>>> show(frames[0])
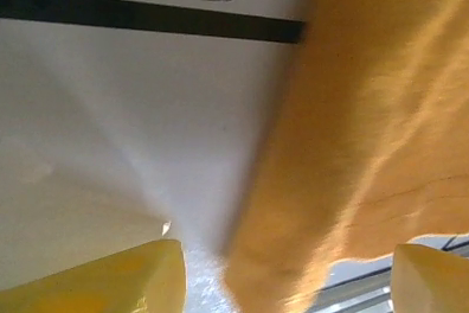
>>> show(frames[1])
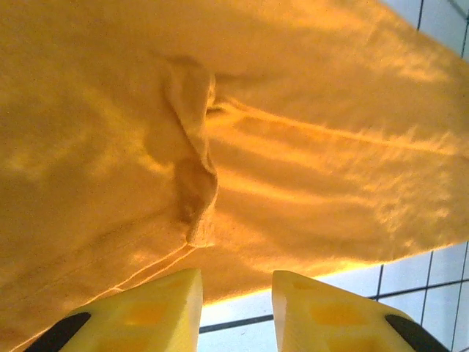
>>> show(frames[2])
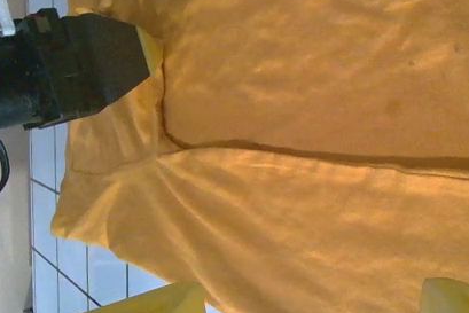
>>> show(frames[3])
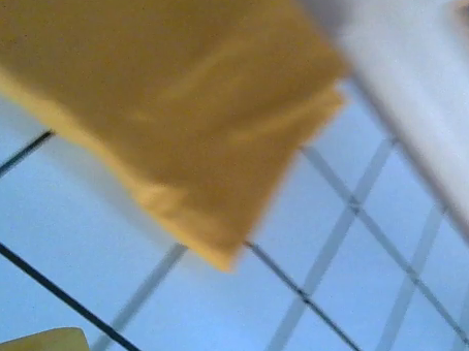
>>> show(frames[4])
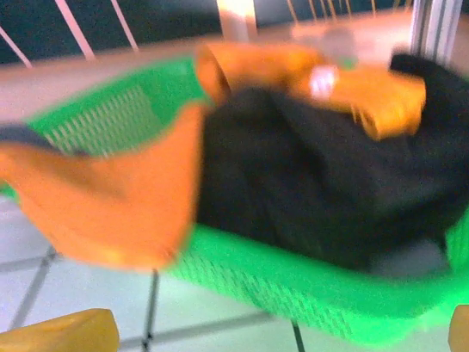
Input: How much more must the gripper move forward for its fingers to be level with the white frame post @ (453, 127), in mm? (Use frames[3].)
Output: 320 millimetres.
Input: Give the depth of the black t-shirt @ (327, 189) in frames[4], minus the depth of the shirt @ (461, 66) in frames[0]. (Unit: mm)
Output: 75 millimetres.
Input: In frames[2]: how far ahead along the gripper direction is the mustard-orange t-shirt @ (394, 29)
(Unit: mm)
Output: 140 millimetres.
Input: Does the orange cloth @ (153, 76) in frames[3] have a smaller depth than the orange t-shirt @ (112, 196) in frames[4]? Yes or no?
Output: No.
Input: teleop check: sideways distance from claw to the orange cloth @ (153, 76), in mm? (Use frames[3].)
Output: Left 79 millimetres.
